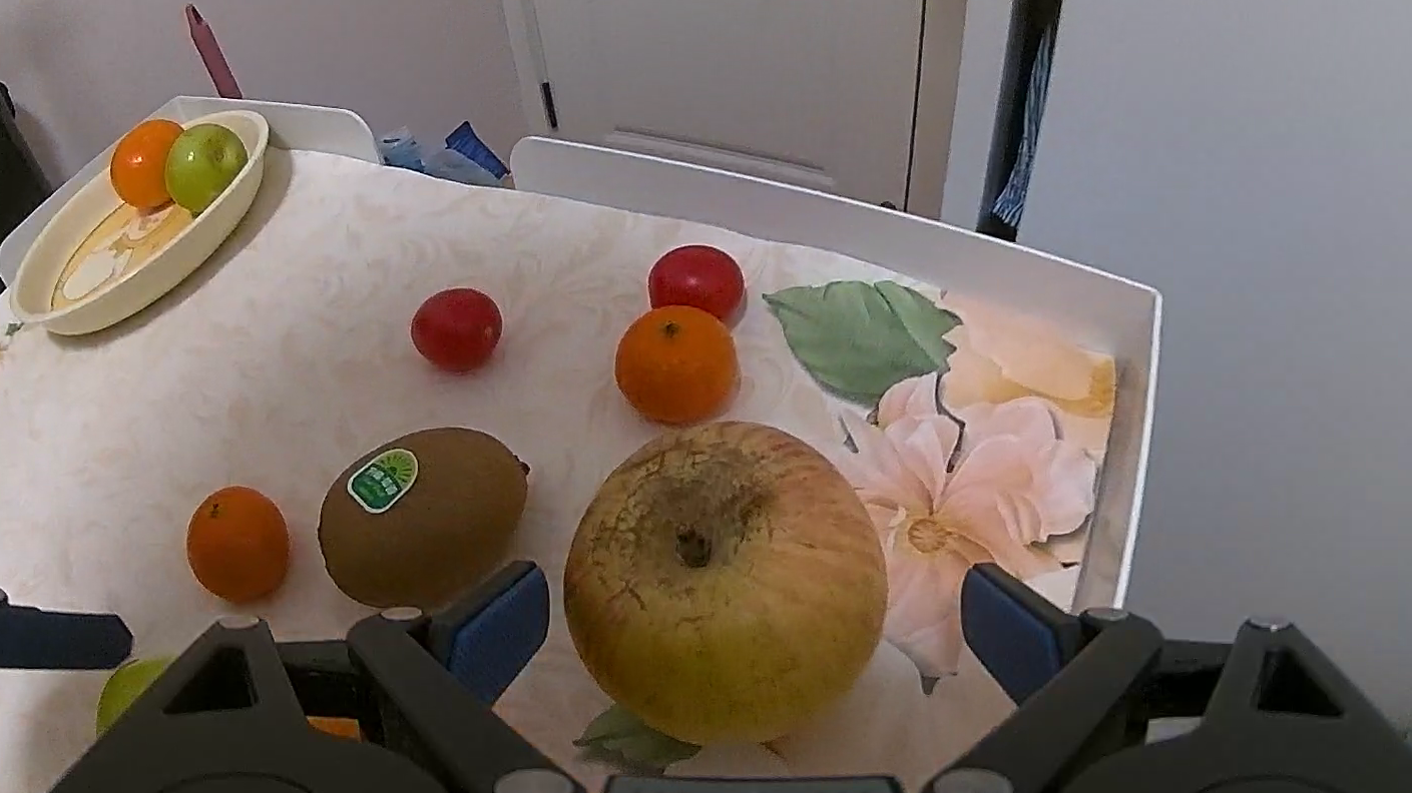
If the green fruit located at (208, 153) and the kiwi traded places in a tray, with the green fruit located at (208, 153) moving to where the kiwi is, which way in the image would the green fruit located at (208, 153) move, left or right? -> right
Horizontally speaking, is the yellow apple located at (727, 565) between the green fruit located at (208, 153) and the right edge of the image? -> yes
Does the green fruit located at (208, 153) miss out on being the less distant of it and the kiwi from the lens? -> yes
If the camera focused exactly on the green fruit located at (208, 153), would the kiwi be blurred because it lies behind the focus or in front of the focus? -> in front of the focus
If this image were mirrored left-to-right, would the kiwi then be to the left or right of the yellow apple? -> right
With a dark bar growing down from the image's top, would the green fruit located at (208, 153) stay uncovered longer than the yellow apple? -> no
